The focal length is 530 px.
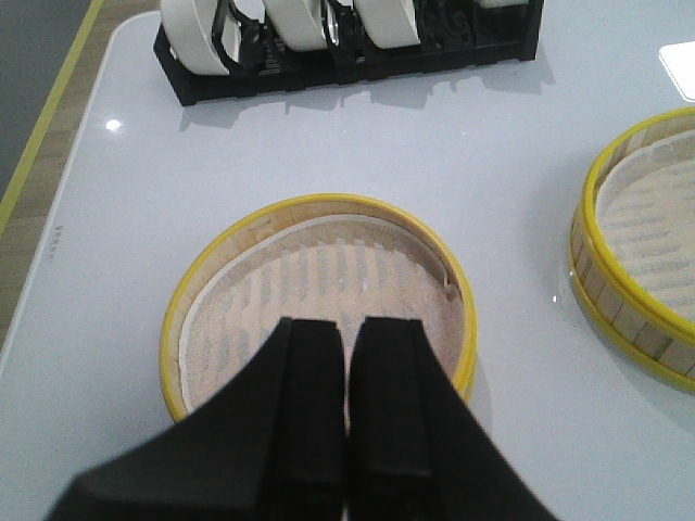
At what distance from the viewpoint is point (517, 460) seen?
0.355 m

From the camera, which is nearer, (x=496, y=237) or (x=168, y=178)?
(x=496, y=237)

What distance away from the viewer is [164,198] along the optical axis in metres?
0.544

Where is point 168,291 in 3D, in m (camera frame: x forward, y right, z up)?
(0.478, -0.161, -0.049)

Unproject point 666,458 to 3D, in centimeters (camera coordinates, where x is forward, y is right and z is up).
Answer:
(34.2, 20.3, -14.2)

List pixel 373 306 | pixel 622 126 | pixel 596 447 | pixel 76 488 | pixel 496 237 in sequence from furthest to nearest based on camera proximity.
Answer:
pixel 622 126 > pixel 496 237 > pixel 373 306 > pixel 596 447 > pixel 76 488

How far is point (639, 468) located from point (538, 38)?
418 mm

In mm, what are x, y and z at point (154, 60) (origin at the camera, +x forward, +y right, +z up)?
(684, -247, 225)

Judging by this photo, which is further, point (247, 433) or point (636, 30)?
point (636, 30)

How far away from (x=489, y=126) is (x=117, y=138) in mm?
408

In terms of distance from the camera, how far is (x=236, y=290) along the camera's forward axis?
17.11 inches

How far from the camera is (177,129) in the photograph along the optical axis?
0.601 metres

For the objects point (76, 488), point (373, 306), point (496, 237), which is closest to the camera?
point (76, 488)

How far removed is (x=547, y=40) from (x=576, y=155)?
0.173 metres

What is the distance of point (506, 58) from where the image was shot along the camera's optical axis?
22.85 inches

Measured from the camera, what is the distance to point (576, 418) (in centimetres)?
36.5

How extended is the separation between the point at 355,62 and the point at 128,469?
566 millimetres

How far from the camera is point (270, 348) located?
99mm

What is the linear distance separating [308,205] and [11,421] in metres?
0.292

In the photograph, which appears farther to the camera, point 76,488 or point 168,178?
point 168,178

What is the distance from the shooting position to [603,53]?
568 millimetres

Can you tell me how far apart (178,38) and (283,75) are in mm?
115

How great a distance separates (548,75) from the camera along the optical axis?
0.561 meters
